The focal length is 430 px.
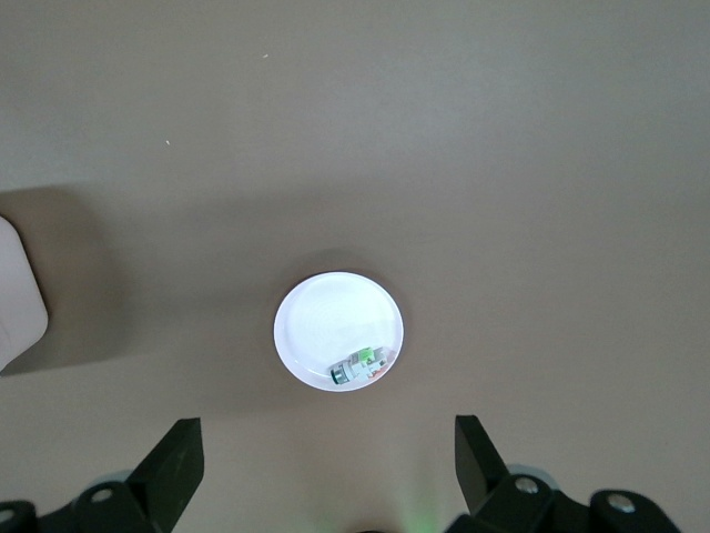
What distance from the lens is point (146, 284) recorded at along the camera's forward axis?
0.607 meters

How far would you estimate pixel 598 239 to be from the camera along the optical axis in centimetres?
60.4

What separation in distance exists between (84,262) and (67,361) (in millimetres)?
160

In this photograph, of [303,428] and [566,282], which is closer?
[566,282]

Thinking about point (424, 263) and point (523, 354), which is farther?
point (523, 354)

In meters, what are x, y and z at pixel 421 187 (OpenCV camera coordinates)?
(0.086, -0.110, 0.580)

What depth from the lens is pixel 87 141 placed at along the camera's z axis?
0.555 m

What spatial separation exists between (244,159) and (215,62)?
0.399ft

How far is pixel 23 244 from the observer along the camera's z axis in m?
0.587

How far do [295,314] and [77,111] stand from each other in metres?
0.388

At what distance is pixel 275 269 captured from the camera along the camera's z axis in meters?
0.606

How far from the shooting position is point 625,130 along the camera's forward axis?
22.30 inches

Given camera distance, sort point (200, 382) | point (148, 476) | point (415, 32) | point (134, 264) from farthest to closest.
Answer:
point (200, 382)
point (134, 264)
point (415, 32)
point (148, 476)

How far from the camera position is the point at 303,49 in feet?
1.748

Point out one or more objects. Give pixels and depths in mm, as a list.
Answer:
- pink plate [322, 322]: 622 mm
- box [17, 300]: 544 mm

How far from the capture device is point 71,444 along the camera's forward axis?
0.671 m

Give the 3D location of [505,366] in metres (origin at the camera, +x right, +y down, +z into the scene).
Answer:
(0.225, 0.150, 0.652)

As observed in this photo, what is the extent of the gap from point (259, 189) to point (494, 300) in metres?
0.368
